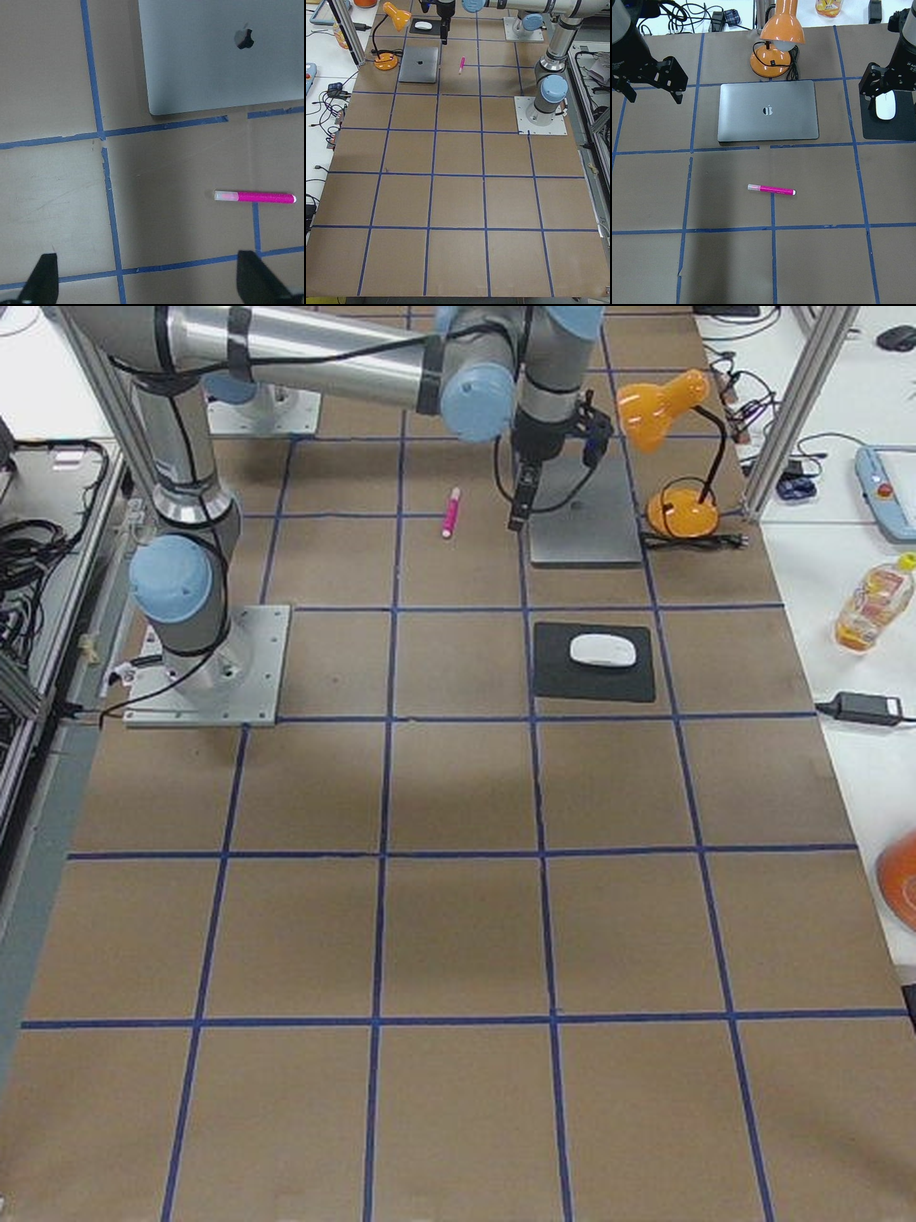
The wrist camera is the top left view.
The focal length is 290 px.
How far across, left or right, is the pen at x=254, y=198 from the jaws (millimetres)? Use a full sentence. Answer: Taken left-right from the claw, the pen at x=254, y=198 is located 201 millimetres right.
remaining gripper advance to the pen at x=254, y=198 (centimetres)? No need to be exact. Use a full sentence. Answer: Projected onto the approach axis, the distance from the fingertips to the pen at x=254, y=198 comes to 32 centimetres.
